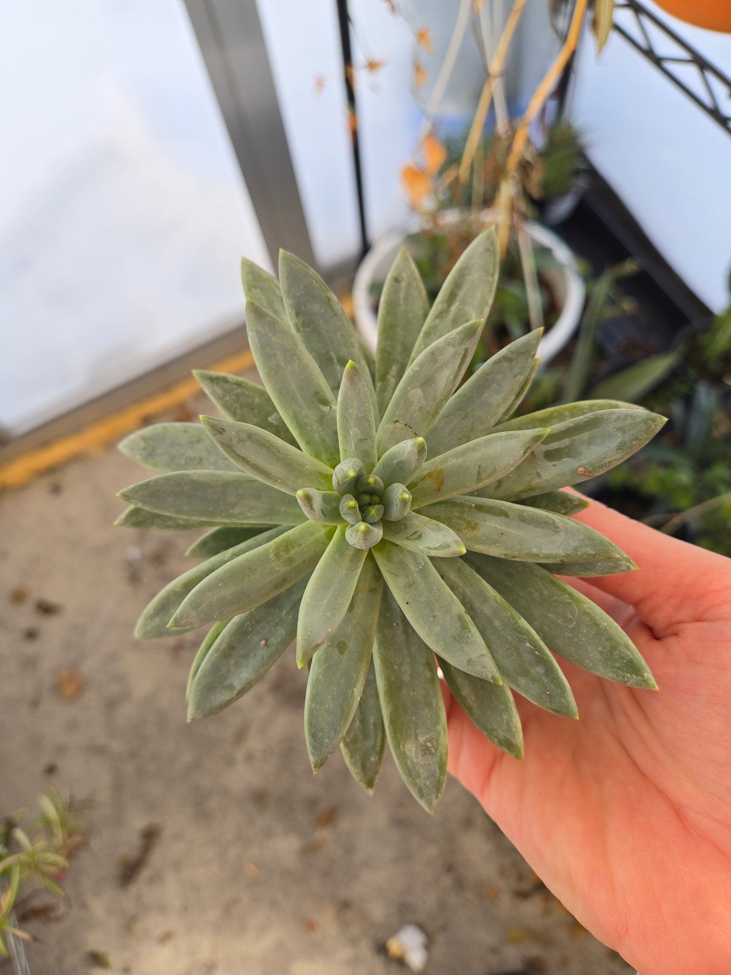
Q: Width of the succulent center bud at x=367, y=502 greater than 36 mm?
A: No.
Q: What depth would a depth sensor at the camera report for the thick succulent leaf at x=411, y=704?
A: Somewhere near 201 mm.
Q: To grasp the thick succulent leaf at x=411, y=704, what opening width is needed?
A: I'd say 16 mm.
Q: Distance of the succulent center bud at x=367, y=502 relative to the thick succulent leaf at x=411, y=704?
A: Roughly 53 mm.
